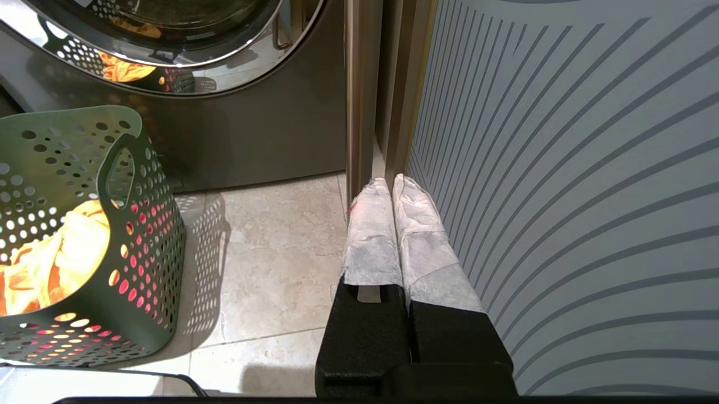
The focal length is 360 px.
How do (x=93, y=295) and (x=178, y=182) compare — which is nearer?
(x=93, y=295)

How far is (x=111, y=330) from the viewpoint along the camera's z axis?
1.714ft

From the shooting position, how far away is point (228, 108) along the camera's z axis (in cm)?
72.3

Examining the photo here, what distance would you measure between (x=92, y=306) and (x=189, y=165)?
423 mm

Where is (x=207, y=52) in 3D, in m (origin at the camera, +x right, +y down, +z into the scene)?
(-0.267, -0.267, 0.633)

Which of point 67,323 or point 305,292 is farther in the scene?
point 305,292

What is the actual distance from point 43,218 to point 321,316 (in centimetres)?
57.7

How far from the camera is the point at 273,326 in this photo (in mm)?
717

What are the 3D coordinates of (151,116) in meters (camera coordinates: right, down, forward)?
(-0.413, -0.175, 0.714)

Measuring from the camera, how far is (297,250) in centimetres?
82.6

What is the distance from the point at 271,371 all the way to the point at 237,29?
0.619 meters

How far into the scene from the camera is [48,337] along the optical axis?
477mm

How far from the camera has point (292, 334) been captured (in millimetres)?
708

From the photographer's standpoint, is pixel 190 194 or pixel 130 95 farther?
pixel 190 194

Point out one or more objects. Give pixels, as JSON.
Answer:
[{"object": "striped sliding panel", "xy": [561, 169]}]

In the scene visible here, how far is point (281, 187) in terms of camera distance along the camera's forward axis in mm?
934

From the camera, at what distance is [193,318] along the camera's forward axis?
0.724 metres

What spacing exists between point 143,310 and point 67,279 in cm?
15.7
